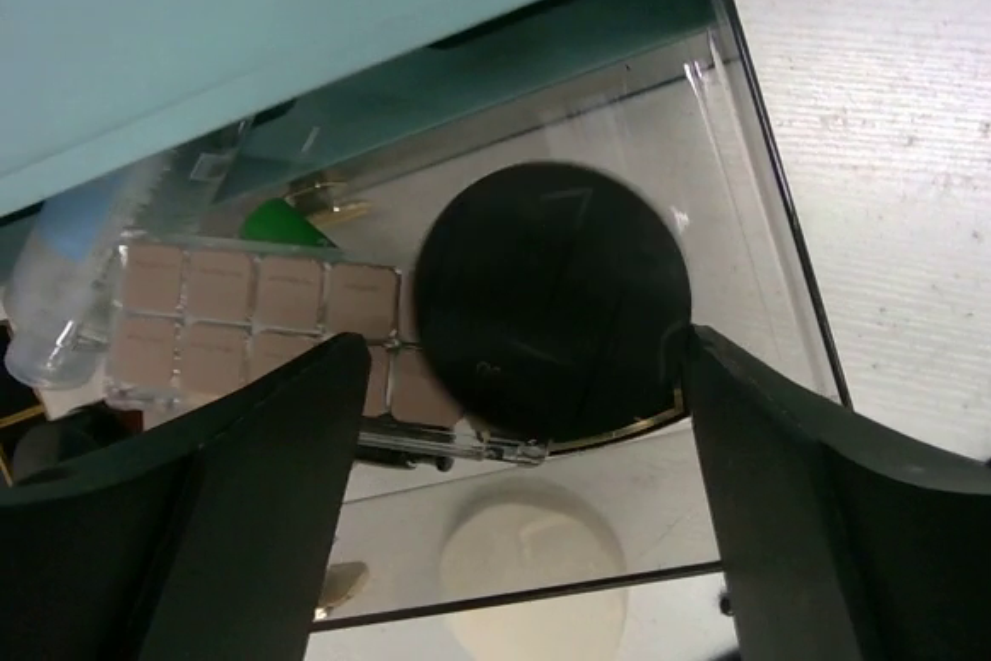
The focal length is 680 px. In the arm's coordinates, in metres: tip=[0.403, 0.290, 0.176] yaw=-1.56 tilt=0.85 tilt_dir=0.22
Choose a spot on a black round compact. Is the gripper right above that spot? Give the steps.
Black round compact: pixel (555, 297)
Spot straight below the gripper: (538, 335)
Error right in the picture: about 0.004 m
Error up in the picture: about 0.010 m
Picture right, in the arm's axes = (cos(yaw), sin(yaw)) = (cos(-1.56), sin(-1.56)) = (0.011, -1.000)
Picture up, in the arm's axes = (-sin(yaw), cos(yaw)) = (1.000, 0.011)
Move = error right * picture right + error up * picture up = 0.004 * (0.011, -1.000) + 0.010 * (1.000, 0.011) = (0.010, -0.004) m
Goal = tip + move = (0.403, 0.290) + (0.010, -0.004) = (0.413, 0.286) m
Distance to move = sqrt(0.010^2 + (-0.004)^2) = 0.011 m
Lined up (within 0.02 m)? 0.011 < 0.02, so yes
